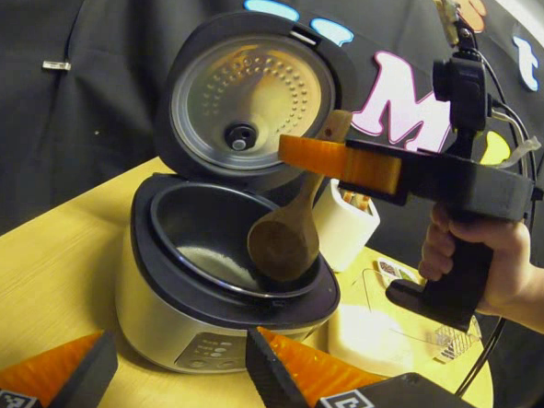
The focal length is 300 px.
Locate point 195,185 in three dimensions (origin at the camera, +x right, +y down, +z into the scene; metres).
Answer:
(-0.096, -0.027, 0.362)

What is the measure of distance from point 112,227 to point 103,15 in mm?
788

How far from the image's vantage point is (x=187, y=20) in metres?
0.705

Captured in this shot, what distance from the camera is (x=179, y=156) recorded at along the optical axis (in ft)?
1.159

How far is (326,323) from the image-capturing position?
0.473 metres

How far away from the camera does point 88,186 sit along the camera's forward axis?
0.841 m

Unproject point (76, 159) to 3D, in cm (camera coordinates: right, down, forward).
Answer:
(-61.4, -16.6, 78.0)

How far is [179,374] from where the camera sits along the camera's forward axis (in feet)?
0.870

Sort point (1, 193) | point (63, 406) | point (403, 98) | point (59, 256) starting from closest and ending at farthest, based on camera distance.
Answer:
point (63, 406)
point (59, 256)
point (1, 193)
point (403, 98)

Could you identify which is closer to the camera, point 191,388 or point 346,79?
point 191,388

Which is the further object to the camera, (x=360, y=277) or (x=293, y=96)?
(x=360, y=277)

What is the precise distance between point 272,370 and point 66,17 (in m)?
1.003

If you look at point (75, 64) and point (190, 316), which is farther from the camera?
point (75, 64)

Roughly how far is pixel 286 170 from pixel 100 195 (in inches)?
14.36

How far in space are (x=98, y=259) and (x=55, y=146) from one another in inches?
25.75

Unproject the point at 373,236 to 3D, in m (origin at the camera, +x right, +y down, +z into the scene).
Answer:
(0.363, 0.124, 0.991)

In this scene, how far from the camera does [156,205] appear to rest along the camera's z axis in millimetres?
272

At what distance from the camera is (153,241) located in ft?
0.774

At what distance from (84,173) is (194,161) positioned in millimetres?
678

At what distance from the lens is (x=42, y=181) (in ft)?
2.467

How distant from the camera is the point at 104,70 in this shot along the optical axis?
71.0 centimetres

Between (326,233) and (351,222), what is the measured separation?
0.063m

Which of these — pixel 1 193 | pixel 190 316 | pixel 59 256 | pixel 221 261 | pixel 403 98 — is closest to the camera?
pixel 190 316
